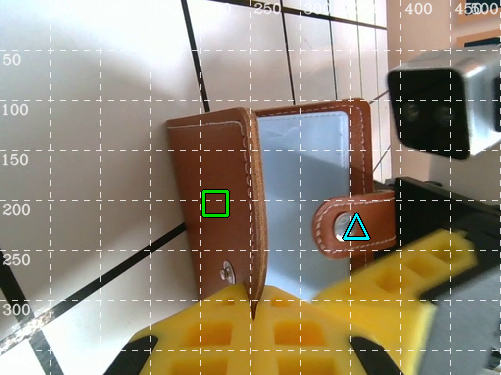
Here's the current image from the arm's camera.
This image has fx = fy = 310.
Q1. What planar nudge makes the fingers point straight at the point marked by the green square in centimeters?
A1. left by 1.3 centimeters / up by 2.2 centimeters

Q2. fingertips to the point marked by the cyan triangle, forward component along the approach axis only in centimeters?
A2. 4.4 centimeters

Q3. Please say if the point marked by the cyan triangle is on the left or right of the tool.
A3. right

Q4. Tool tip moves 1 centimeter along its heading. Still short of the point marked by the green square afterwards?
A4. yep

